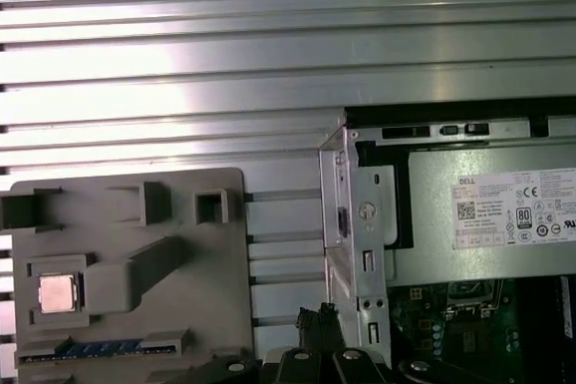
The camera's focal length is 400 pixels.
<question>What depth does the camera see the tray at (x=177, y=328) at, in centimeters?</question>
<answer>The range from the camera to the tray at (x=177, y=328) is 36.7 centimeters.</answer>
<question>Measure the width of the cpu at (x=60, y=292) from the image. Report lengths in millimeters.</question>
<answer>The width of the cpu at (x=60, y=292) is 32 millimeters.</answer>
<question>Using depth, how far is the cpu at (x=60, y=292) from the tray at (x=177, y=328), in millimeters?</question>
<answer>The distance of the cpu at (x=60, y=292) from the tray at (x=177, y=328) is about 110 millimeters.</answer>
